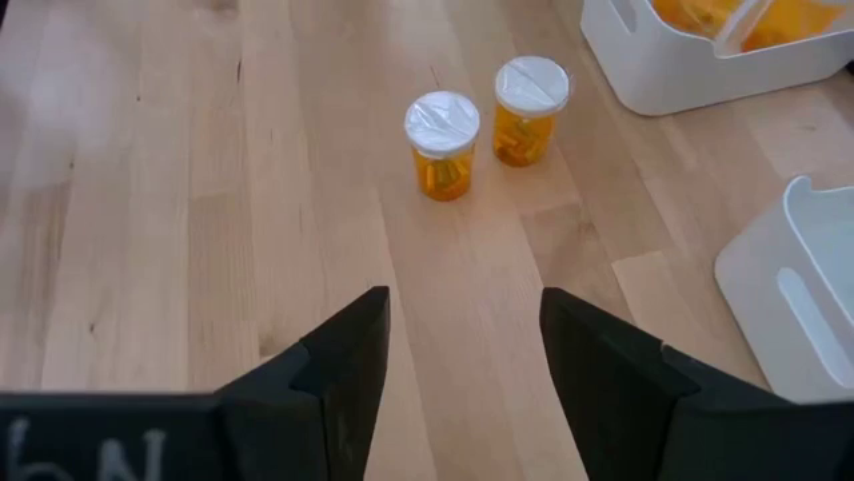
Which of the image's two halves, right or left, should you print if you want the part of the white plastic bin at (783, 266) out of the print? left
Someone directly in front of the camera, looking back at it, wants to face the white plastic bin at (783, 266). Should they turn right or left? left
